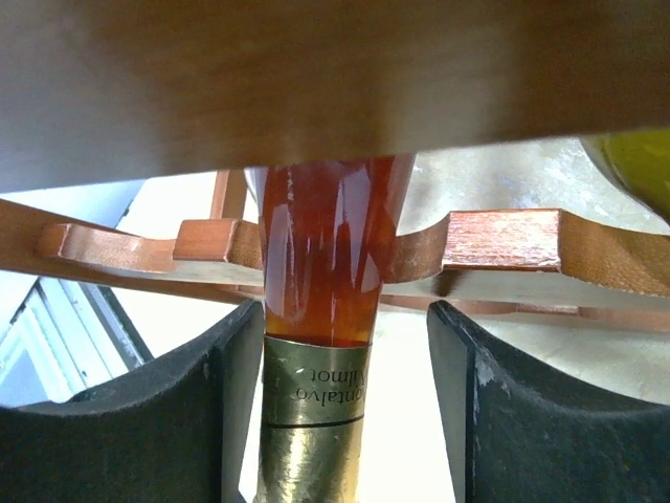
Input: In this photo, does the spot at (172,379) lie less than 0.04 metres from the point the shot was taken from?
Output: No
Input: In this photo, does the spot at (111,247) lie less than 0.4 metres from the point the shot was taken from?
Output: Yes
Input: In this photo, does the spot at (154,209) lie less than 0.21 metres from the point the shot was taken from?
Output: No
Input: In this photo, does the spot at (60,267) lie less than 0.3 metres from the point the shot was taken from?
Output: Yes
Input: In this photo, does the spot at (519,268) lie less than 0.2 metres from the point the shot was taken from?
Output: Yes
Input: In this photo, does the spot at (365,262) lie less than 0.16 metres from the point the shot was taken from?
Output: Yes
